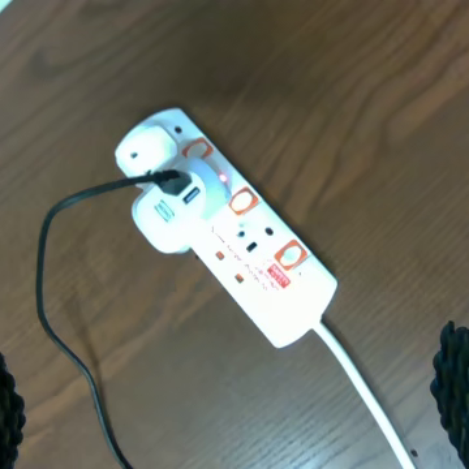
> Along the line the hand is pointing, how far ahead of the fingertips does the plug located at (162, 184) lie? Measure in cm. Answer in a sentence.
Looking down the gripper's axis, the fingertips are behind the plug located at (162, 184) by 21.0 centimeters.
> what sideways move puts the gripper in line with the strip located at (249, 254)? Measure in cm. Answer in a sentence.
Relative to the jaws, the side-to-side position of the strip located at (249, 254) is 2.6 centimeters to the right.
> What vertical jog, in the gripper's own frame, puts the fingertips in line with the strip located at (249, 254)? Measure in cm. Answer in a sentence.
The TCP, moving up or down in the gripper frame to center on the strip located at (249, 254), needs to go 7.5 centimeters down.
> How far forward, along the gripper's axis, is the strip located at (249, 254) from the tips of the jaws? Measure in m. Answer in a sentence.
The fingertips would come level with the strip located at (249, 254) after a forward move of 0.210 meters.
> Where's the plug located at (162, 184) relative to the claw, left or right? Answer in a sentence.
From the hand's current position, the plug located at (162, 184) is to the left.
